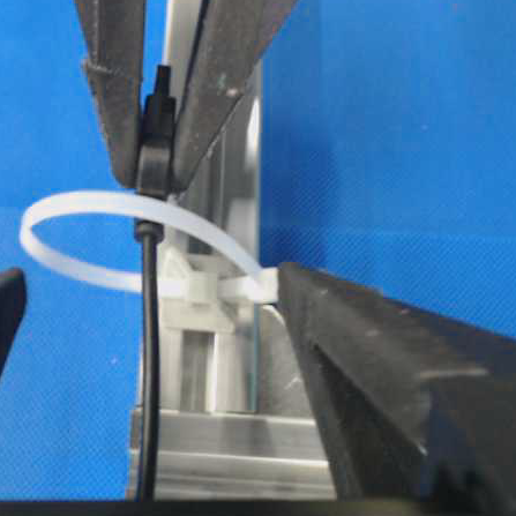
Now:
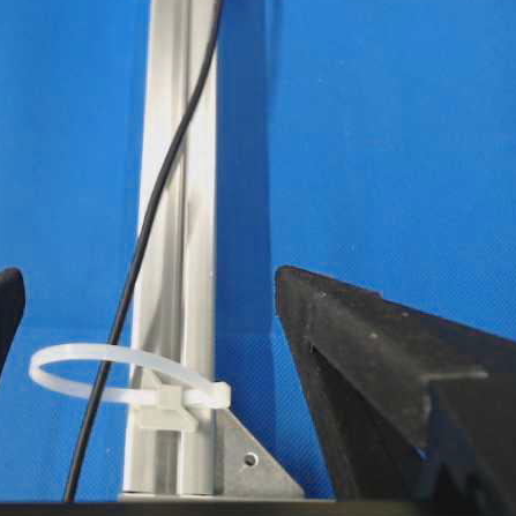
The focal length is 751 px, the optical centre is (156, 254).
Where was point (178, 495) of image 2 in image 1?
[208, 413]
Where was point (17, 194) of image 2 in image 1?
[10, 50]
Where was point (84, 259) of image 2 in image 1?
[91, 129]
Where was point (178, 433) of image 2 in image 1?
[210, 334]
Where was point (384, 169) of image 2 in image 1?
[465, 36]
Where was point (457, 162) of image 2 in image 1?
out of view
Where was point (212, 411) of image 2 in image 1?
[255, 308]
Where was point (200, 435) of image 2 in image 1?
[239, 338]
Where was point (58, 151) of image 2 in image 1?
[61, 1]
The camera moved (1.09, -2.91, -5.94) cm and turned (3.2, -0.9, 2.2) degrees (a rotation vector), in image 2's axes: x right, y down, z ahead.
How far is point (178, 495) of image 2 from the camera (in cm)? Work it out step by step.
In image 1: (208, 413)
Lens distortion: small
With the camera's turn undone = (208, 413) rotated by (-3.2, 0.9, -2.2) degrees = (228, 455)
Disparity in x = 228 - 178 = 50 px
Pixels from centre = 228 - 156 = 72 px
Depth = (focal length * move right - pixels from centre * move ahead) / disparity = (751 * 1.09 - 72 * (-5.94)) / 50 = (818.59 - (-427.68)) / 50 = 1246.27 / 50 = 24.9 cm
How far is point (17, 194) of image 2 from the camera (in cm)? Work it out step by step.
In image 1: (10, 50)
Lens distortion: small
With the camera's turn undone = (10, 50) rotated by (-3.2, 0.9, -2.2) degrees = (17, 100)
Disparity in y = 100 - 194 = -94 px
Pixels from centre = 100 - 254 = -154 px
Depth = (focal length * move down - pixels from centre * move ahead) / disparity = (751 * (-2.91) - (-154) * (-5.94)) / (-94) = (-2185.41 - 914.76) / (-94) = -3100.17 / (-94) = 33.0 cm
